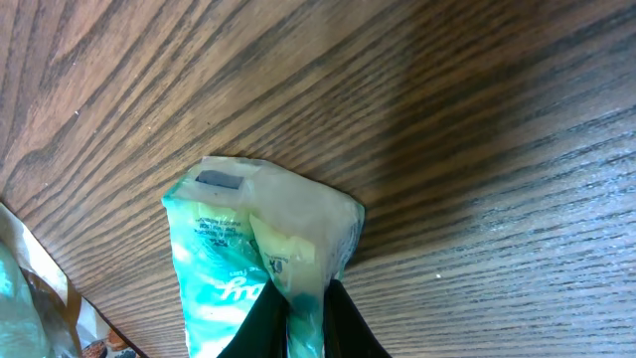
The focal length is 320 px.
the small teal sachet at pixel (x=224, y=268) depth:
9.0 centimetres.
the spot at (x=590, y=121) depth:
6.0 centimetres.
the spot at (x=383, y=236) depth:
9.1 centimetres.
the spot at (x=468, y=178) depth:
7.4 centimetres.
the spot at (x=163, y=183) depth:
11.5 centimetres.
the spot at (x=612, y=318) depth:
7.8 centimetres.
